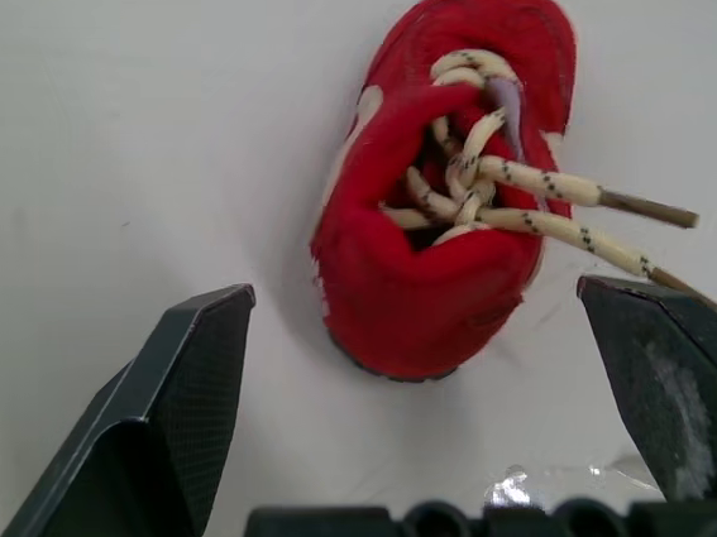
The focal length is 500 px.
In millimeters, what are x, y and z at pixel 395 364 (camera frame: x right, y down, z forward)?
(9, 25, 128)

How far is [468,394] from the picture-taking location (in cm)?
14.1

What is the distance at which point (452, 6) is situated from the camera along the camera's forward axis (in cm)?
14.7

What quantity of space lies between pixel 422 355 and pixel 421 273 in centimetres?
3.0

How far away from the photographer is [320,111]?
16.9cm

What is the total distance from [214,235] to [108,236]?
0.031 metres

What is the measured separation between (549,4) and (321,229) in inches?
4.29

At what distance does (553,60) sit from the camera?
0.481ft

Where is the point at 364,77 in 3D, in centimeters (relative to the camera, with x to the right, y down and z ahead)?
(0.2, -6.9, 17.7)

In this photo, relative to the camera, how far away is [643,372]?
78mm

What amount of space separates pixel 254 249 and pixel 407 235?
0.053m

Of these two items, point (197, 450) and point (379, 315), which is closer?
point (197, 450)

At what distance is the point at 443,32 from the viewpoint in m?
0.139

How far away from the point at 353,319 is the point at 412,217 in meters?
0.029

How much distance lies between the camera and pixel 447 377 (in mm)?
143

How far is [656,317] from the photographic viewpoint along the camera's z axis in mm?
75

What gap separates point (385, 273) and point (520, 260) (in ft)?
0.097

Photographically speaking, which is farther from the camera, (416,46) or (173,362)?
(416,46)

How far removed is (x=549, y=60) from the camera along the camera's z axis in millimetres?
146

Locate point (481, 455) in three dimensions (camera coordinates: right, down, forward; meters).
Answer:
(0.034, 0.052, 0.135)

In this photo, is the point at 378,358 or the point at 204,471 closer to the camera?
the point at 204,471
